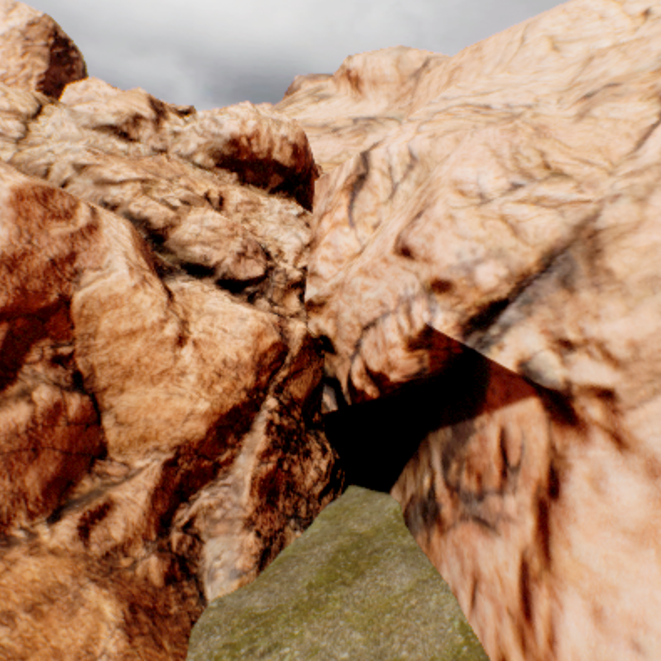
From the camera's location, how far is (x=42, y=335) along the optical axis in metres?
8.26

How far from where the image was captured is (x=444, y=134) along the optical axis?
1070cm

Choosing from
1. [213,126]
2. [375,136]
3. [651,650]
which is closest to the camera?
[651,650]

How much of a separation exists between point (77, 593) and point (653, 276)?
893cm

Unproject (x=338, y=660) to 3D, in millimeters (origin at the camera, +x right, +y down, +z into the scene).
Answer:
(133, 5118, 8508)

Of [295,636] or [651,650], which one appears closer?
[651,650]

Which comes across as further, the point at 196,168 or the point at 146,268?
the point at 196,168

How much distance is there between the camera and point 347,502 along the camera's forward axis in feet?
45.4

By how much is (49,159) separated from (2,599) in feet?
26.7

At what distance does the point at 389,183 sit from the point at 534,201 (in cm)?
388

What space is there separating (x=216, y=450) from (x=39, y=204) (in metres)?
5.37

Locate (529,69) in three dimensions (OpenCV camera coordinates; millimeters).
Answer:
(5529, -7271, 14551)

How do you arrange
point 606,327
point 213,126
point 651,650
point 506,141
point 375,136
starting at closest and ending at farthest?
point 651,650 → point 606,327 → point 506,141 → point 213,126 → point 375,136

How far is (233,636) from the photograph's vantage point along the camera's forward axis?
9475 mm

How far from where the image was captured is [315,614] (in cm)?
953

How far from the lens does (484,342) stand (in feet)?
26.4

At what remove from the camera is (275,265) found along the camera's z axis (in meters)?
12.5

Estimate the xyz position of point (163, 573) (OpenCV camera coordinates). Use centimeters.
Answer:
(-299, 432, 976)

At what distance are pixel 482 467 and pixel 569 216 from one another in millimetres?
4166

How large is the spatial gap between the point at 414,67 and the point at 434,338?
25.2 meters

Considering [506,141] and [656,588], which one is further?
[506,141]

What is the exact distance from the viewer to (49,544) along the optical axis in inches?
320

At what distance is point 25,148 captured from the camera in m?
11.3
